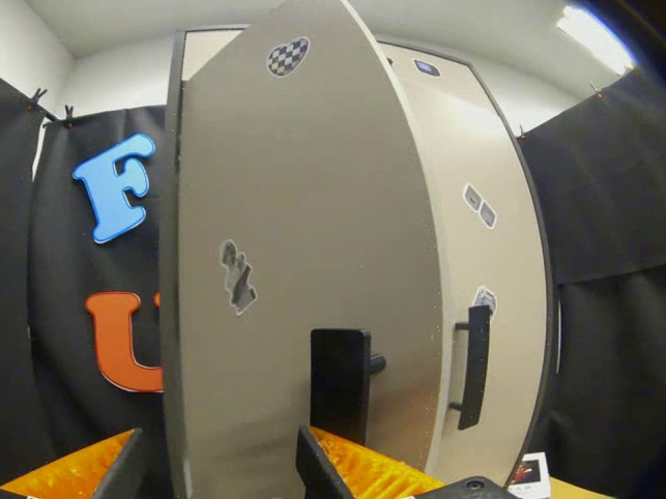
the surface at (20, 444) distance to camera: 39.3 cm
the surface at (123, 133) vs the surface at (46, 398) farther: the surface at (123, 133)
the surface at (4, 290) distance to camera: 49.4 cm
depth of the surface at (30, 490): 3.9 cm
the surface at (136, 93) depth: 114.9 cm
